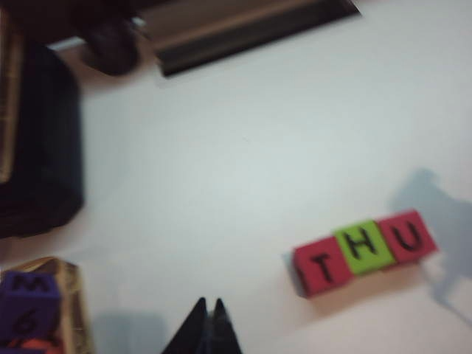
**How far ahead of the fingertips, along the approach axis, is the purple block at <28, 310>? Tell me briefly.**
About 6.7 inches.

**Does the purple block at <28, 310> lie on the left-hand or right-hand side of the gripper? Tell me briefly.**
Looks like left.

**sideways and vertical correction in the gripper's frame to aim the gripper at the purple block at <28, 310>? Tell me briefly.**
The gripper should go 8.4 inches left and 8.2 inches down.

